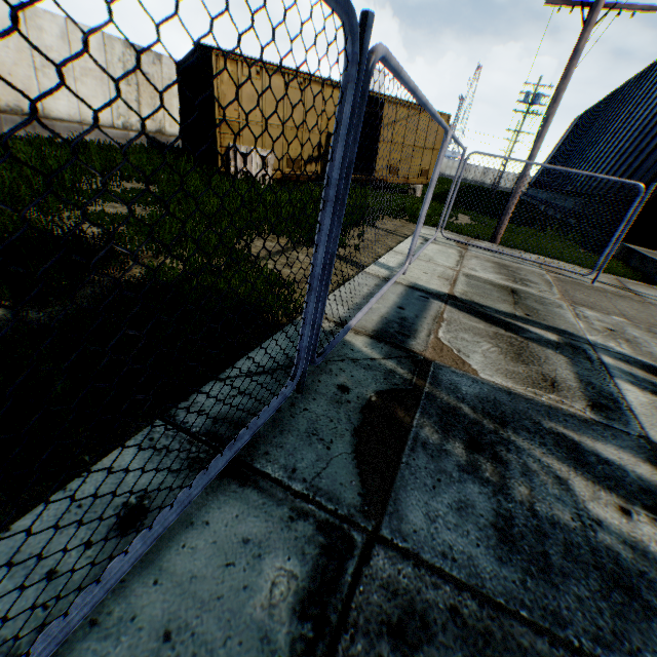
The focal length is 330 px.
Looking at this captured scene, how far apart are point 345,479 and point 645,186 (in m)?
18.6

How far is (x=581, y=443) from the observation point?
2.63 m

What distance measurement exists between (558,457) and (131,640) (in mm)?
2740

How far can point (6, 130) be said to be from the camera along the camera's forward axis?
10.2 meters

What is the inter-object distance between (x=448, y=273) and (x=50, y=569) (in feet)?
20.6

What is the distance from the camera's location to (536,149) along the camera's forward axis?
903 centimetres

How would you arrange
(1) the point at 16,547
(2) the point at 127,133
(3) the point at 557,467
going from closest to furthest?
(1) the point at 16,547 → (3) the point at 557,467 → (2) the point at 127,133

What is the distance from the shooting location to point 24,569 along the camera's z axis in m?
1.32

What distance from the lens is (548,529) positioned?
191 cm

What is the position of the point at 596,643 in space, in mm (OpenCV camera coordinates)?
(1195, 1400, 1462)

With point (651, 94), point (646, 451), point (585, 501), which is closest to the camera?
point (585, 501)

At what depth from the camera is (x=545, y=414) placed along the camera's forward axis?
9.47ft

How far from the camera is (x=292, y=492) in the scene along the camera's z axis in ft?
5.95

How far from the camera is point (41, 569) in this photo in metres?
1.33

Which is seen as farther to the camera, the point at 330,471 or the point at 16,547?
the point at 330,471

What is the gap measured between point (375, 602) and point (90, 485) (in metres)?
1.47

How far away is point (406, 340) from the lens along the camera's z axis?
11.8ft

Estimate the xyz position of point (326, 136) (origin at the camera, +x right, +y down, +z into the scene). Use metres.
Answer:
(-0.06, -7.74, 13.20)

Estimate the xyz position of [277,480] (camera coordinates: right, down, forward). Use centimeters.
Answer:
(-29, 86, 186)

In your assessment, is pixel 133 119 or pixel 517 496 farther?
pixel 133 119

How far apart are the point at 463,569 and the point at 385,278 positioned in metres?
4.17

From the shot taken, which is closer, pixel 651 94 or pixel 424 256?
pixel 424 256

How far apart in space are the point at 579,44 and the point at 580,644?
11642mm
